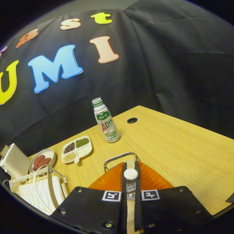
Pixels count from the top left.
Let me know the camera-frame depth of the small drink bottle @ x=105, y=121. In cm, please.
Depth: 35.5 cm.
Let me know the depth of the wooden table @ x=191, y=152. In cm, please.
Depth: 25.6 cm.
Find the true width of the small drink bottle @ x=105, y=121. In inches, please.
I'd estimate 2.3 in.
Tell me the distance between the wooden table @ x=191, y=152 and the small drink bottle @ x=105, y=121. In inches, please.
About 11.6 in apart.
